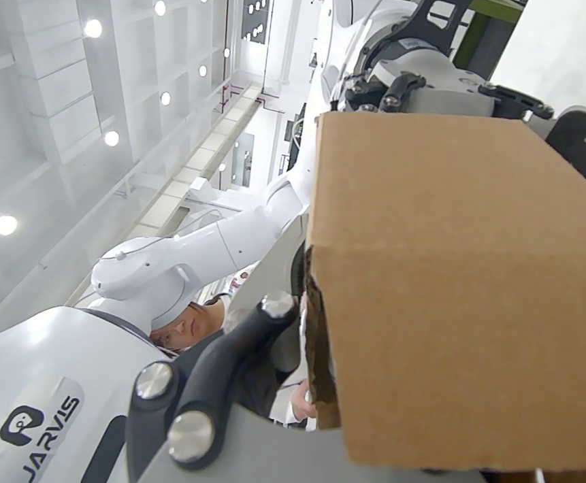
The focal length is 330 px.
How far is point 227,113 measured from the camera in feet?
21.205

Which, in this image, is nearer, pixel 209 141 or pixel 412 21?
pixel 412 21

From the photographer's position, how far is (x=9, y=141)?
151.69 inches

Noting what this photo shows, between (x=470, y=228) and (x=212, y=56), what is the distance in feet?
23.628

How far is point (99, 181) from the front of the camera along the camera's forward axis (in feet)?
16.472

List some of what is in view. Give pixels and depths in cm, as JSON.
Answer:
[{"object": "carton", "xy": [479, 290], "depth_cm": 6.0}]

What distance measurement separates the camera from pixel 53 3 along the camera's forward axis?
11.606ft

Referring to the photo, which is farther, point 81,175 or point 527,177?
point 81,175

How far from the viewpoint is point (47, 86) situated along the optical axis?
152.59 inches

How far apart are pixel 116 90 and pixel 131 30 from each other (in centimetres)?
84.7

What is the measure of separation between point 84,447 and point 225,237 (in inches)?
12.50

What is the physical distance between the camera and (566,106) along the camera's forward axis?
0.288 metres

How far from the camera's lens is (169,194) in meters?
5.963

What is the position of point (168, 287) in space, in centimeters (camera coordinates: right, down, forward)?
(-19.9, 6.9, 54.7)

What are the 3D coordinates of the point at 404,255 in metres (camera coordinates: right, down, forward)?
(0.023, 0.002, 0.066)

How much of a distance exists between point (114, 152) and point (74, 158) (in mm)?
635

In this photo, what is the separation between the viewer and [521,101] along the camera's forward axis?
15.4cm
